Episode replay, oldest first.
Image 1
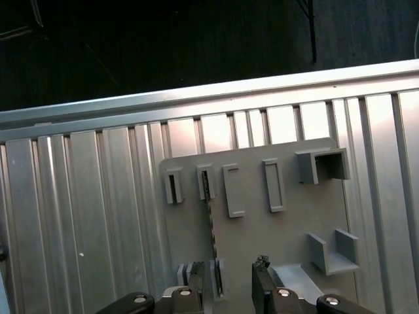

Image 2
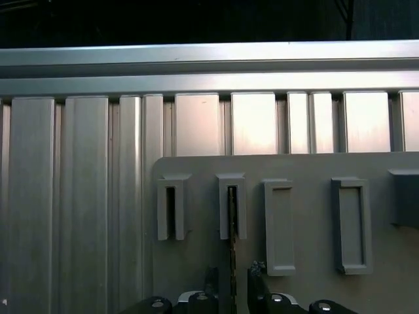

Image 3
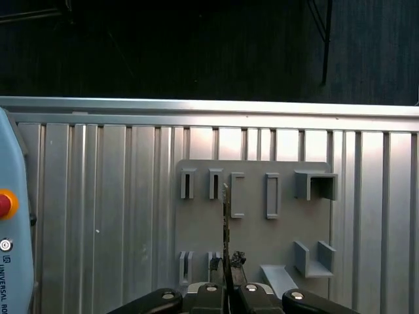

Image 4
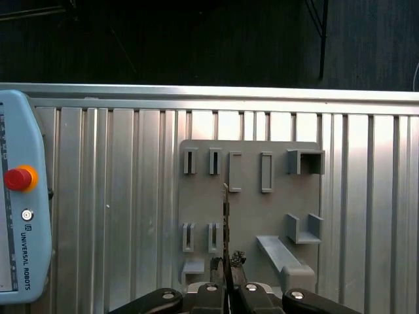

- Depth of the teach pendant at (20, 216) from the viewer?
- Approximately 34.9 cm.
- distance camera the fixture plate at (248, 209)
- Approximately 38.4 cm.
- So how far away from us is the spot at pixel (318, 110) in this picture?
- Approximately 39.2 cm.
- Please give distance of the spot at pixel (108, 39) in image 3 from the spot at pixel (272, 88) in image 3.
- Approximately 77.5 cm.
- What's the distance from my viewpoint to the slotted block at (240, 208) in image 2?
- Approximately 15.2 cm.
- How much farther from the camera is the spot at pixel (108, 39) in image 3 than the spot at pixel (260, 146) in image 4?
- 78.7 cm.
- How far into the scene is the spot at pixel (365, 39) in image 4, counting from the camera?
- Approximately 121.0 cm.
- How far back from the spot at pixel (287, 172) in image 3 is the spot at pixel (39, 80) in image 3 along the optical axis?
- Approximately 81.8 cm.
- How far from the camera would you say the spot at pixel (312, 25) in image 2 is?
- Approximately 100.0 cm.
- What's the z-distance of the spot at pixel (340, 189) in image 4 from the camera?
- Approximately 39.1 cm.
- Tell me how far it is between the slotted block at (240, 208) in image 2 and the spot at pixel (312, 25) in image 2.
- Approximately 108.5 cm.
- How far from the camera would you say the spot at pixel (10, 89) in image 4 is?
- Approximately 35.2 cm.
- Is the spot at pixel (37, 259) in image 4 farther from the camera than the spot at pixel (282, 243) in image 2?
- Yep.
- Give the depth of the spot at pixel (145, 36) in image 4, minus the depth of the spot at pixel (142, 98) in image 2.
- 102.4 cm.
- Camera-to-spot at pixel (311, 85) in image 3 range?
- Approximately 116.6 cm.
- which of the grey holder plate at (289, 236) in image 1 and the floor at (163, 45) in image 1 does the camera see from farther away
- The floor.
